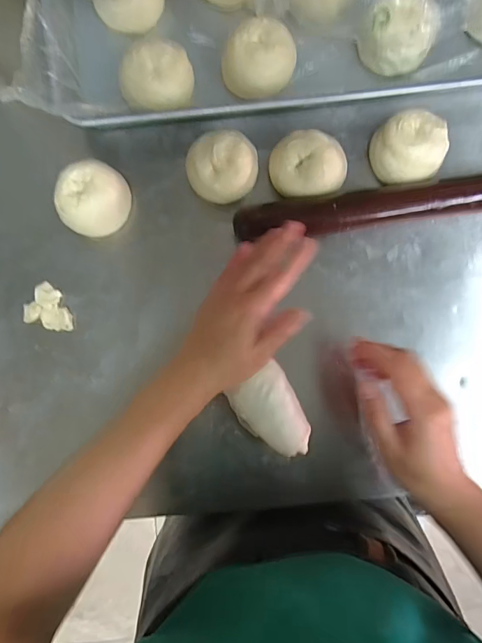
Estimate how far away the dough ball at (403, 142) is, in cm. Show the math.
Edge pixels: (368, 146), (449, 146)
Actual size ~ 8.4 cm
Size in pixels = 449 - 368 = 81 px
Focal length ~ 430 px
Depth = focal length * actual size / size in pixels = 430 * 8.4 / 81 = 44.6 cm
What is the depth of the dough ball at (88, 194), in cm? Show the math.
Edge pixels: (53, 198), (132, 199)
Actual size ~ 8.1 cm
Size in pixels = sqrt((132 - 53)**2 + (199 - 198)**2) = 79 px
Depth = focal length * actual size / size in pixels = 430 * 8.1 / 79 = 44.1 cm
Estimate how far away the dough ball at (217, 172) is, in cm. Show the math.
Edge pixels: (221, 129), (221, 204)
Actual size ~ 7.6 cm
Size in pixels = 204 - 129 = 75 px
Depth = focal length * actual size / size in pixels = 430 * 7.6 / 75 = 43.6 cm
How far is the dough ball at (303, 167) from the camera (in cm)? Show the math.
Edge pixels: (268, 163), (347, 163)
Actual size ~ 8.1 cm
Size in pixels = 347 - 268 = 79 px
Depth = focal length * actual size / size in pixels = 430 * 8.1 / 79 = 44.1 cm
